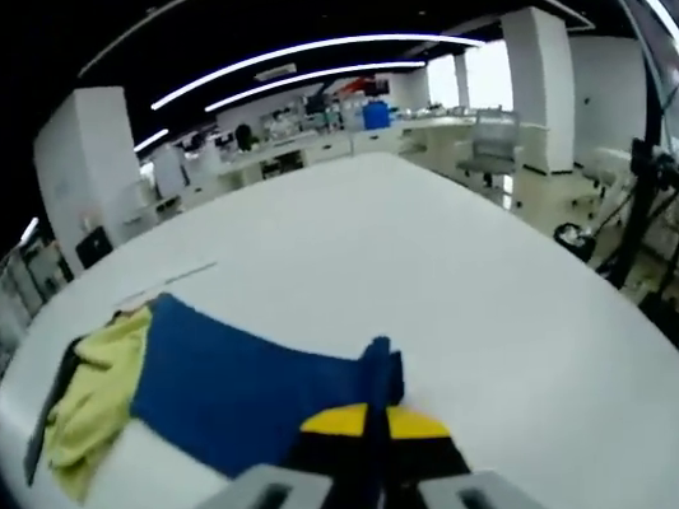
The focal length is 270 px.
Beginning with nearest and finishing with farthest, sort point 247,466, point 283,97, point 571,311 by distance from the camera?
point 247,466 → point 571,311 → point 283,97

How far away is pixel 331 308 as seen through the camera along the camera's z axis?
0.812ft

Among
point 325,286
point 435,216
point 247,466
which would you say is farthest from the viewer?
point 435,216

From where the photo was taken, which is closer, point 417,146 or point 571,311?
point 571,311

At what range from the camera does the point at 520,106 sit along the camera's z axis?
265.9 centimetres

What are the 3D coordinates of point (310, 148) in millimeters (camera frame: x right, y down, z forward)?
(-265, -910, 2158)

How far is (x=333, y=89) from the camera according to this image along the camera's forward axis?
5.21 metres

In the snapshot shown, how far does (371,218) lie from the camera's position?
1.343 feet

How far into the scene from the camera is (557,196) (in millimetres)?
2130

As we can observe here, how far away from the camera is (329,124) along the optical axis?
519.1cm

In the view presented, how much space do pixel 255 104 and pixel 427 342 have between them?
640.9cm

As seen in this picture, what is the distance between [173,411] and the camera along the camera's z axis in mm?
164

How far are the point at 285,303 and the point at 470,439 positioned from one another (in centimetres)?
21.5

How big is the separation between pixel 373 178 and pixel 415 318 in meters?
0.47

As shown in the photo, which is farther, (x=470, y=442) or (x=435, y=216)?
(x=435, y=216)

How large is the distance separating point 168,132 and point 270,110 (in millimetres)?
2471

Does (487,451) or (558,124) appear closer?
(487,451)

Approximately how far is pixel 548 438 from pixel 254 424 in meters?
0.18

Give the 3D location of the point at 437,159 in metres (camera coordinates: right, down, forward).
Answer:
(1.239, -1.268, 3.179)

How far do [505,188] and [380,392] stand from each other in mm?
3007

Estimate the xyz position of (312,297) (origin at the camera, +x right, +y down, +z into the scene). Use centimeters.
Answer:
(-2.8, 4.3, 27.1)

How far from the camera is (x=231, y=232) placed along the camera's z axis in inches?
20.64

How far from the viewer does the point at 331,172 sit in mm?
773
